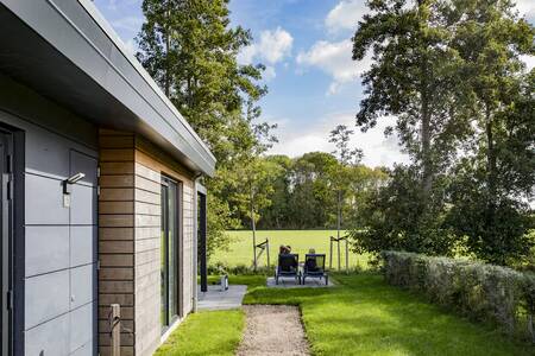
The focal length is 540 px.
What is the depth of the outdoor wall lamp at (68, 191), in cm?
430.1
